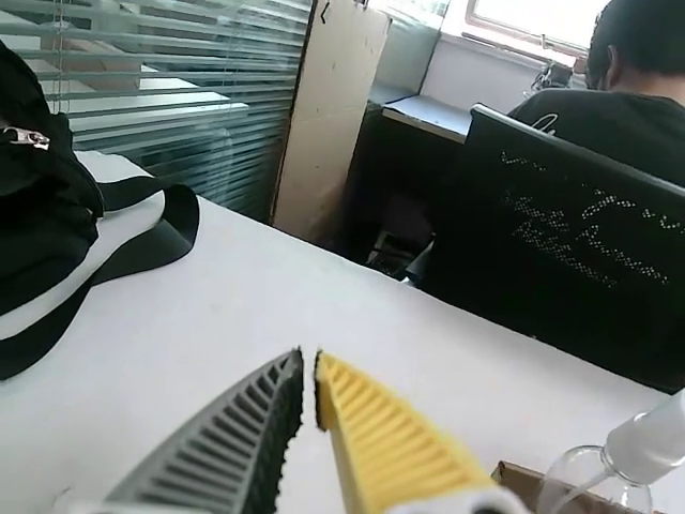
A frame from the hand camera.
Figure out whether the point at (x=247, y=140) or the point at (x=72, y=248) is nearer the camera. point at (x=72, y=248)
From the camera, how far is the point at (x=513, y=375), in inches? Digits only. 17.6
Which one is farther, camera-wise: the point at (x=275, y=122) or the point at (x=552, y=287)? point at (x=275, y=122)
